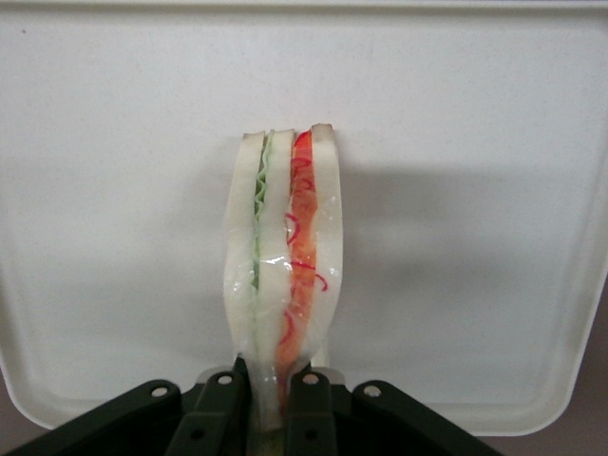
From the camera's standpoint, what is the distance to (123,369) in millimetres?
254

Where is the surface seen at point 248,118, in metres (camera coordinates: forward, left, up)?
(0.201, 0.032, 0.063)

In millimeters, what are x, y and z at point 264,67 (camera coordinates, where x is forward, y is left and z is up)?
(193, 22, 87)

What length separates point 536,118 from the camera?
0.20 metres

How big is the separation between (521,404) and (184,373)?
239 millimetres

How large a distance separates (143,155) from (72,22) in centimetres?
7.2

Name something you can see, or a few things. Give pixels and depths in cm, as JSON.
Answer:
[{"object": "sandwich", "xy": [283, 275], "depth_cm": 14.3}, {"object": "tray", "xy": [494, 190], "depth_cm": 21.2}]

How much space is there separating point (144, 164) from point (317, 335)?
5.63 inches

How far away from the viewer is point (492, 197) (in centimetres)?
21.4

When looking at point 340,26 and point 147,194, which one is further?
point 147,194

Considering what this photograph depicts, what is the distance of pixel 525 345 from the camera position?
24.5 centimetres

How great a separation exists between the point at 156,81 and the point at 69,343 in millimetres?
183

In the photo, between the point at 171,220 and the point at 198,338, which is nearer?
the point at 171,220

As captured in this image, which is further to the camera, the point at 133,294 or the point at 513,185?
the point at 133,294

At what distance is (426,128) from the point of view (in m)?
0.20

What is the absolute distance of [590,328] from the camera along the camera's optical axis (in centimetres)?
23.2

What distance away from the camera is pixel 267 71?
193 mm

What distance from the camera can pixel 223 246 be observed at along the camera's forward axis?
22.2 cm
